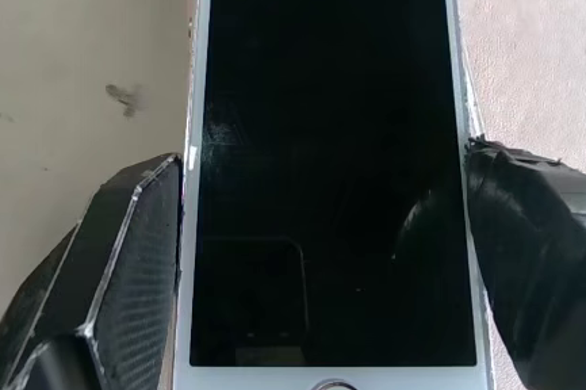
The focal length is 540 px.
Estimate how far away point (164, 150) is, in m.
0.111
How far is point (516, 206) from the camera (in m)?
0.082
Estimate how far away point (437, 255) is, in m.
0.095
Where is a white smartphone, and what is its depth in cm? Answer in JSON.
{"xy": [330, 325], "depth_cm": 9.0}
